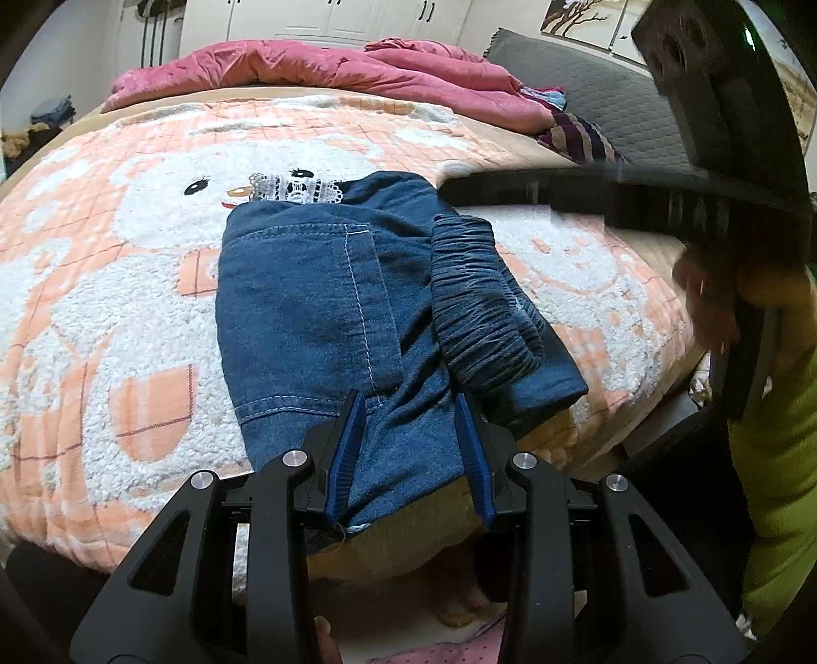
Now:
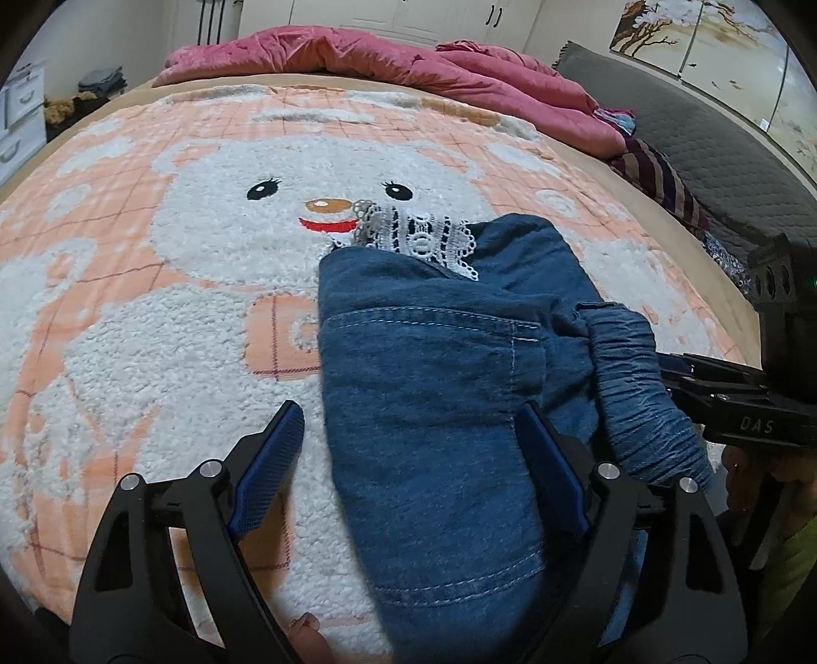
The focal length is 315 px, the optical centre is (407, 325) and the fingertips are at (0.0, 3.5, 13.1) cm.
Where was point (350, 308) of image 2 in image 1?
[235, 237]
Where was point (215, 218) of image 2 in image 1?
[160, 210]
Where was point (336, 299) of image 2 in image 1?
[228, 235]
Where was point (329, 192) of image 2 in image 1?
[246, 182]
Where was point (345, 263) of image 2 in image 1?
[237, 213]
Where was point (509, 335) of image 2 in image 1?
[343, 232]
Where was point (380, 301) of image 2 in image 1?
[252, 229]
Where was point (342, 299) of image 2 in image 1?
[231, 234]
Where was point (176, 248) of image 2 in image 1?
[131, 233]
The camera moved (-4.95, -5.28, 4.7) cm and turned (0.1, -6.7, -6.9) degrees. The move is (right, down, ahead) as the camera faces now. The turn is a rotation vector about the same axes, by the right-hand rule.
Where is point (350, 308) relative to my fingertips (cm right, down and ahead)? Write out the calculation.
Match in image 1: (235, 237)
Lens distortion: too large to triangulate
Depth ≈ 11.5 cm
Right of the camera = (x - centre x) · depth / focal length = (350 - 407) · 11.5 / 315 = -2.1 cm
Down from the camera = (y - centre y) · depth / focal length = (308 - 325) · 11.5 / 315 = -0.6 cm
Offset = (right, down, depth) - fingertips = (-2.1, -0.6, 11.5) - (0.0, 3.5, 13.1) = (-2.1, -4.1, -1.6) cm
Between the fingers? no
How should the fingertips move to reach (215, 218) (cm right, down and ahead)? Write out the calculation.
Match in image 1: (160, 210)
Lens distortion: too large to triangulate
Depth ≈ 18.0 cm
Right of the camera ≈ -13.4 cm
Down from the camera ≈ -7.4 cm
Offset = (right, down, depth) - fingertips = (-13.4, -7.4, 18.0) - (0.0, 3.5, 13.1) = (-13.4, -10.9, 4.9) cm
Between the fingers? no
